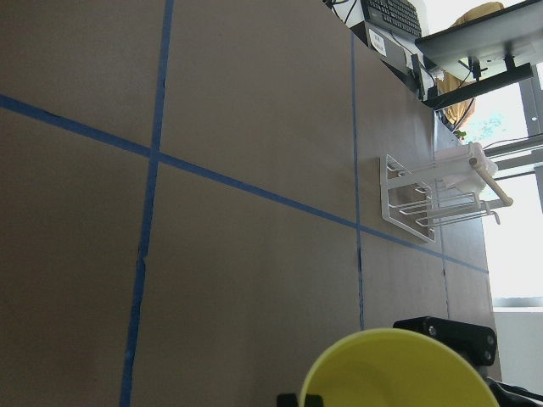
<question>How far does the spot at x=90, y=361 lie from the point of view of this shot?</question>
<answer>0.312m</answer>
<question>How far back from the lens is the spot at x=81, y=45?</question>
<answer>0.351m</answer>
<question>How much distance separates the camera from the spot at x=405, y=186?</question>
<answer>0.850m</answer>
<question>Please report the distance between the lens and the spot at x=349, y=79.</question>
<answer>0.738m</answer>
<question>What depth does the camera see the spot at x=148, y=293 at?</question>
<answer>0.359m</answer>
